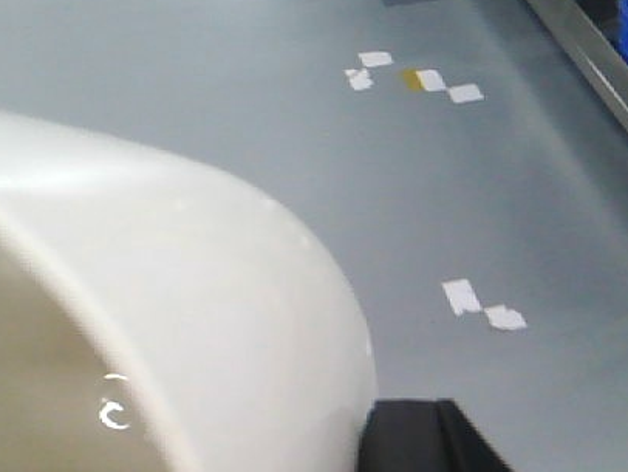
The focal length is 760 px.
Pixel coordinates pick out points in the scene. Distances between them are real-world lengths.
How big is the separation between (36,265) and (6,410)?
9.9 cm

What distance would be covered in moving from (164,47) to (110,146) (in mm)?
1636

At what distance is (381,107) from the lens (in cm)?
157.3

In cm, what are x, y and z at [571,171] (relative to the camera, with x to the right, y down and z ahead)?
(49.6, -12.5, 146.9)

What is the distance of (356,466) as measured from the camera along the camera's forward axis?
117 millimetres

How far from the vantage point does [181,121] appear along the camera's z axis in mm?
1550

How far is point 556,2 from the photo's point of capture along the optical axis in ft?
5.02

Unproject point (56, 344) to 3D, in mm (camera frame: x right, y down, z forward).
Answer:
(-60, 25, 181)

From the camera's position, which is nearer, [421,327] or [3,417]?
[3,417]

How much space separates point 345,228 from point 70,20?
829mm

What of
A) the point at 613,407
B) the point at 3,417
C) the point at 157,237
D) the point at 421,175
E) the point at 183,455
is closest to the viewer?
the point at 183,455

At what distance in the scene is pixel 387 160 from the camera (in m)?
1.49

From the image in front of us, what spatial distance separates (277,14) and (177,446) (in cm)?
174.4

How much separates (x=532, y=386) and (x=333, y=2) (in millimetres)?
1006

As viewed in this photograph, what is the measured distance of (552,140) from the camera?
59.77 inches

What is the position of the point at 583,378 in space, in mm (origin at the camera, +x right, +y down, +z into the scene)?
(430, 227, 1213)

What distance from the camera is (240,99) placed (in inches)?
62.46

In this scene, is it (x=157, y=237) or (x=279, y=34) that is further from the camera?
(x=279, y=34)

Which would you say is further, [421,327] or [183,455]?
[421,327]

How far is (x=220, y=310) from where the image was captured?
4.16 inches

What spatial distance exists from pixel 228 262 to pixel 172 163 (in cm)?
2.3

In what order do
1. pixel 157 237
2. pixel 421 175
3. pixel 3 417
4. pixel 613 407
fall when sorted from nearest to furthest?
pixel 157 237
pixel 3 417
pixel 613 407
pixel 421 175

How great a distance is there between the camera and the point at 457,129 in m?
1.53
